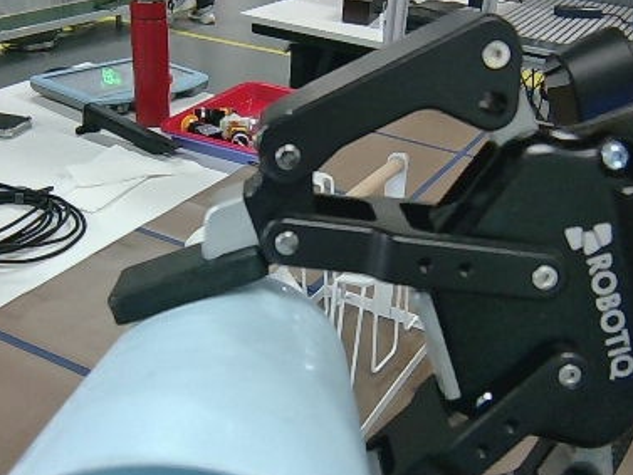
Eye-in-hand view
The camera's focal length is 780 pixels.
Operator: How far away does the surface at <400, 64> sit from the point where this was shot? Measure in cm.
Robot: 16.2cm
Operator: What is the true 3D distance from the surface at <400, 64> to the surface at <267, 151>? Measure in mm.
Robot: 33mm
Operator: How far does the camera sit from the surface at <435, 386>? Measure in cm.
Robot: 20.6cm
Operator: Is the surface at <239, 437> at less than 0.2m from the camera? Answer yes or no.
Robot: yes
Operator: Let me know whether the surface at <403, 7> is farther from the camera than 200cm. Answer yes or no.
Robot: no
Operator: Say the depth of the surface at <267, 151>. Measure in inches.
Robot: 6.5in
